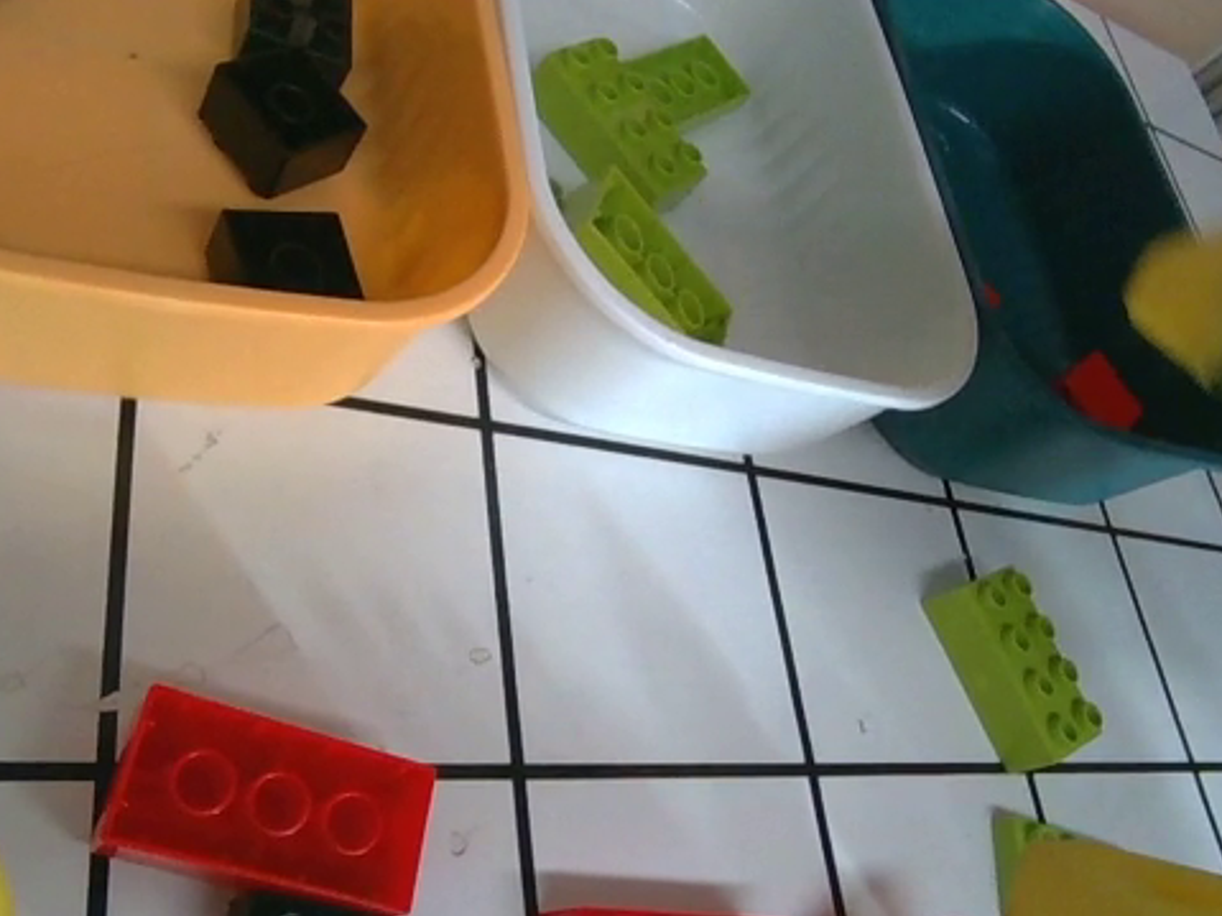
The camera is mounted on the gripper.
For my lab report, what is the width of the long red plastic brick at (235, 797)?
3.2 cm
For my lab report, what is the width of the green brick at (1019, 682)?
3.5 cm
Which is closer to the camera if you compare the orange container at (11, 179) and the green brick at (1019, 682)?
The orange container
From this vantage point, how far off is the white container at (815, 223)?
37.4 cm
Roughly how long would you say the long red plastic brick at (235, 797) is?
6.4 cm
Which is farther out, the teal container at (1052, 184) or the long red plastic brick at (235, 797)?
The teal container
